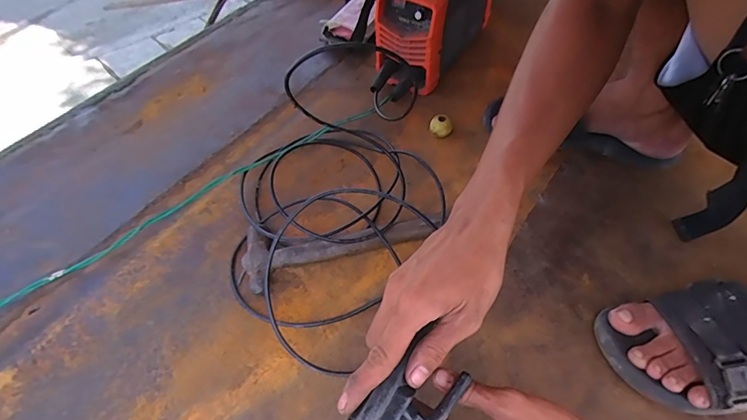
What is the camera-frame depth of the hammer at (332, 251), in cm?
51.4
